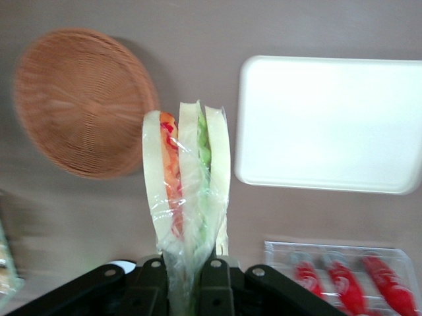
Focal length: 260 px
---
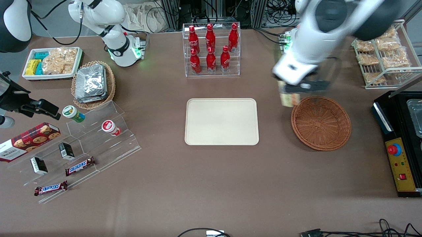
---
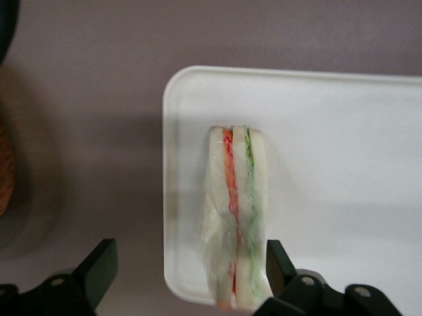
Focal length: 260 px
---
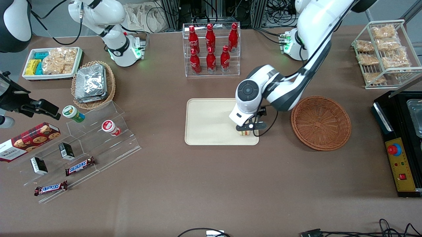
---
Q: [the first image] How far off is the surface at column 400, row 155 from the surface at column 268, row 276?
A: They're about 0.555 m apart.
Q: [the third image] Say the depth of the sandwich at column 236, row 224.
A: Maybe 0.202 m.
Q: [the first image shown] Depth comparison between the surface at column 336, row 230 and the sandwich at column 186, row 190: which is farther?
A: The surface at column 336, row 230, by depth.
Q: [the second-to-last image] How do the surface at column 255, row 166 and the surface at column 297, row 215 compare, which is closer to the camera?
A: The surface at column 255, row 166 is the nearer one.
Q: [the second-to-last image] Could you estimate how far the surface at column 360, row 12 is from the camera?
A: I'd estimate 0.209 m.
